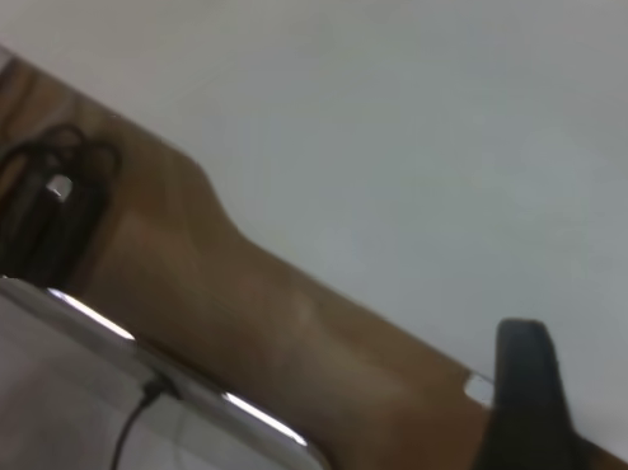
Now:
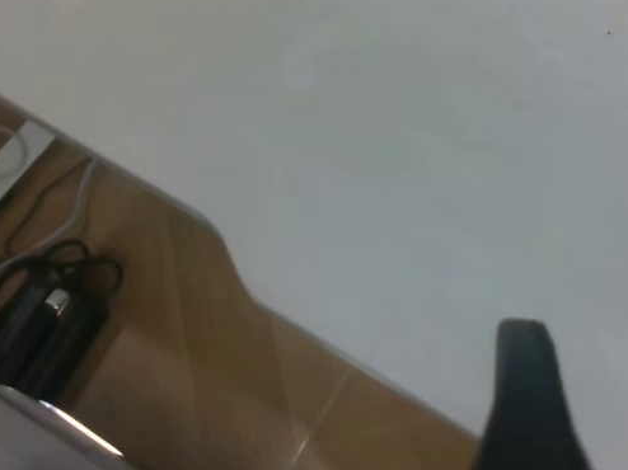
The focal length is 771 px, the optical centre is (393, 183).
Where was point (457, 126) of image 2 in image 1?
[441, 51]
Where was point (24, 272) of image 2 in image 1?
[23, 158]
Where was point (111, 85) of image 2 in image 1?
[80, 14]
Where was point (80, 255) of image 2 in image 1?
[77, 140]
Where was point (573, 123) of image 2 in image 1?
[562, 45]
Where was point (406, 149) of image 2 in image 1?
[388, 77]
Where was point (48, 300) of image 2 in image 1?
[50, 186]
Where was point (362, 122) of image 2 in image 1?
[343, 49]
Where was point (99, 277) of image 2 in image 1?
[98, 162]
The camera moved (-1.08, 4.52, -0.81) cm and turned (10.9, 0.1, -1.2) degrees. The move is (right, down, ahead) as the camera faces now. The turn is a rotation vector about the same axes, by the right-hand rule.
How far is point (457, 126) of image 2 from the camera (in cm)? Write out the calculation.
Match in image 1: (441, 51)
Lens distortion: small
With the camera's turn undone = (441, 51) rotated by (-10.9, -0.1, 1.2) degrees = (440, 200)
Disparity in y = 200 - 126 = 74 px
Pixels from centre = 200 - 183 = 17 px
Depth = (focal length * move down - pixels from centre * move ahead) / disparity = (771 * 4.52 - 17 * (-0.81)) / 74 = (3484.92 - (-13.77)) / 74 = 3498.69 / 74 = 47.3 cm
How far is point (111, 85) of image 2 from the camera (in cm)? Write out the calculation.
Match in image 1: (80, 14)
Lens distortion: small
With the camera's turn undone = (80, 14) rotated by (-10.9, -0.1, 1.2) degrees = (88, 157)
Disparity in y = 157 - 85 = 72 px
Pixels from centre = 157 - 183 = -26 px
Depth = (focal length * move down - pixels from centre * move ahead) / disparity = (771 * 4.52 - (-26) * (-0.81)) / 72 = (3484.92 - 21.06) / 72 = 3463.86 / 72 = 48.1 cm
